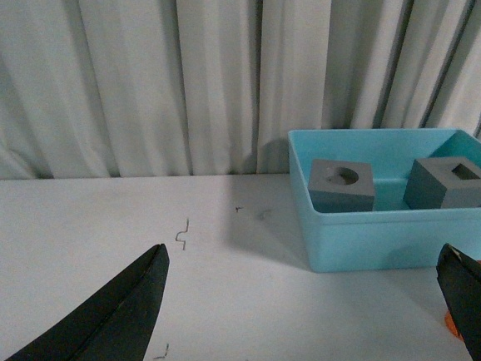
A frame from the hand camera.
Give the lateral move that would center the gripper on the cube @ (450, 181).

From here, 25 centimetres right.

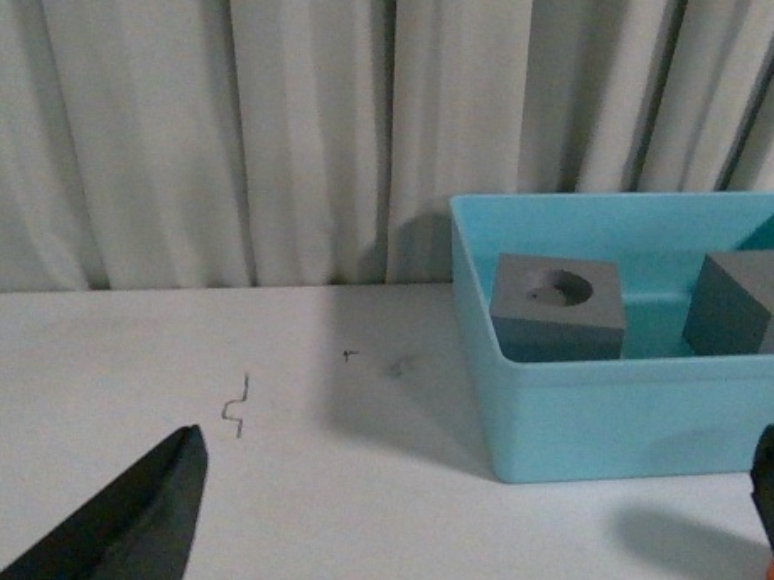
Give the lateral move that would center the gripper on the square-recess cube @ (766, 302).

From here, 24 centimetres right.

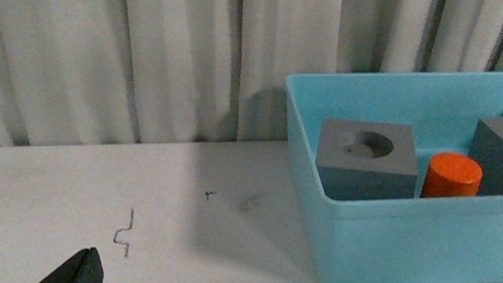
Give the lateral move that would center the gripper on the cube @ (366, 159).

From here, 9 centimetres right.

